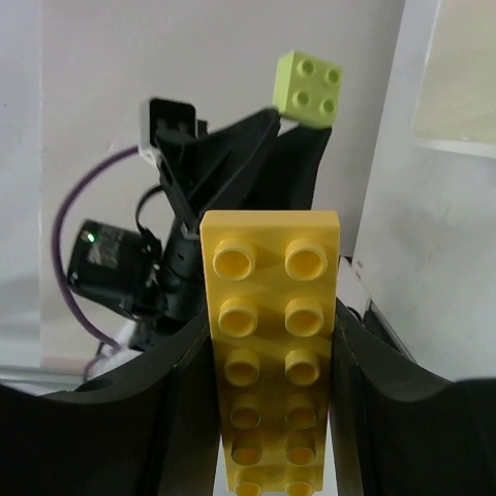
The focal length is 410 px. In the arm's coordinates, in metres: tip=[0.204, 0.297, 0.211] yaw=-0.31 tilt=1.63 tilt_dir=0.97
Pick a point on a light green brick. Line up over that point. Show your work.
Light green brick: at (307, 85)
Where the gripper would land: right of the image
Error right in the image: about 0.056 m (measured in the arm's xy plane; from this camera angle, the point appears left of the landing spot)
Error up in the image: about 0.108 m
Image right, in the arm's axes = (cos(yaw), sin(yaw)) = (cos(-0.31), sin(-0.31)) = (0.952, -0.305)
Image up, in the arm's axes = (-sin(yaw), cos(yaw)) = (0.305, 0.952)
Move = error right * image right + error up * image up = 0.056 * (0.952, -0.305) + 0.108 * (0.305, 0.952) = (0.086, 0.086) m
New position = tip + move = (0.204, 0.297) + (0.086, 0.086) = (0.290, 0.383) m
Length of the move = sqrt(0.086^2 + 0.086^2) = 0.122 m
Lined up already (within 0.02 m)? 0.122 >= 0.02, so no
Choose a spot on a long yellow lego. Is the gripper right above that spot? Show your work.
Long yellow lego: at (271, 262)
Where the gripper would land: right of the image
Error right in the image: about 0.041 m (measured in the arm's xy plane; from this camera angle, the point appears left of the landing spot)
Error up in the image: about -0.034 m
Image right, in the arm's axes = (cos(yaw), sin(yaw)) = (cos(-0.31), sin(-0.31)) = (0.952, -0.305)
Image up, in the arm's axes = (-sin(yaw), cos(yaw)) = (0.305, 0.952)
Move = error right * image right + error up * image up = 0.041 * (0.952, -0.305) + (-0.034) * (0.305, 0.952) = (0.029, -0.045) m
New position = tip + move = (0.204, 0.297) + (0.029, -0.045) = (0.233, 0.252) m
Length of the move = sqrt(0.029^2 + (-0.045)^2) = 0.054 m
Lined up (within 0.02 m)? 0.054 >= 0.02, so no
